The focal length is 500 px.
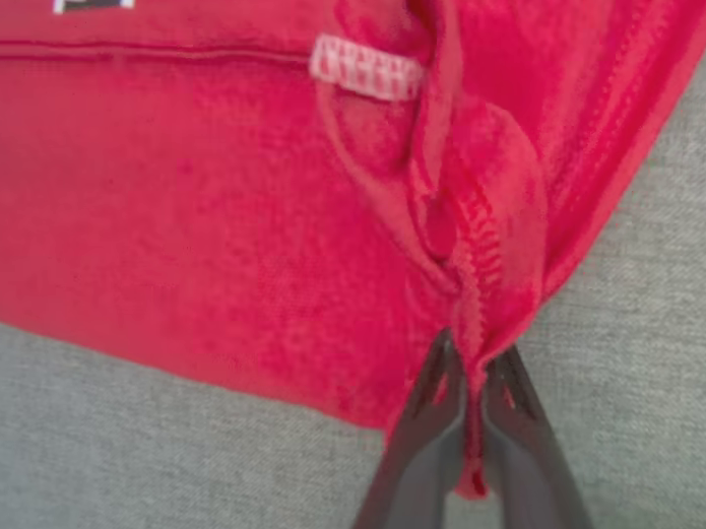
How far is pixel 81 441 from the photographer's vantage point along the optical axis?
0.502ft

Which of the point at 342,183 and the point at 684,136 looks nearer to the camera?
the point at 684,136

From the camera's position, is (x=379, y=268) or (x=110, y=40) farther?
(x=110, y=40)

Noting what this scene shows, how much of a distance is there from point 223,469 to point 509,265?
0.093 meters

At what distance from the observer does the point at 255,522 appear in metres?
0.132

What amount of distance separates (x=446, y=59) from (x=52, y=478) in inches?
6.30

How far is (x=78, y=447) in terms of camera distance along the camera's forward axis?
0.154m

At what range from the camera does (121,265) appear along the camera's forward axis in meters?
0.141

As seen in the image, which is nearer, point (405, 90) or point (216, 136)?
point (405, 90)

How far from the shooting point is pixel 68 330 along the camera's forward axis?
15.0cm

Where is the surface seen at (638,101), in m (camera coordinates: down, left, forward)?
(-0.032, -0.054, 0.089)

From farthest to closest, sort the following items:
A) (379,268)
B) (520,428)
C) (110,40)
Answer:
(110,40)
(379,268)
(520,428)

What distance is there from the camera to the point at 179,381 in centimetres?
13.8

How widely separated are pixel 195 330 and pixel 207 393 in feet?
0.054

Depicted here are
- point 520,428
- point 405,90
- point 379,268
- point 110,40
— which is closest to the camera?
point 520,428

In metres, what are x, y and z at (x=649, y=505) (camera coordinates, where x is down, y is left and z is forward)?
(0.050, -0.061, 0.092)

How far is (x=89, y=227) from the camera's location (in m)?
0.144

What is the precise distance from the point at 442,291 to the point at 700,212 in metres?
0.053

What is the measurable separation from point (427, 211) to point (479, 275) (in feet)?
0.050

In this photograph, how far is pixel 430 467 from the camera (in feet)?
0.227

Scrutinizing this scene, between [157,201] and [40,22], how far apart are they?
0.199 feet

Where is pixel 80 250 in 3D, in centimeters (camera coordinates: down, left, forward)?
(-0.3, 7.0, 14.6)

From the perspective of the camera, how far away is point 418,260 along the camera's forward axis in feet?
0.310
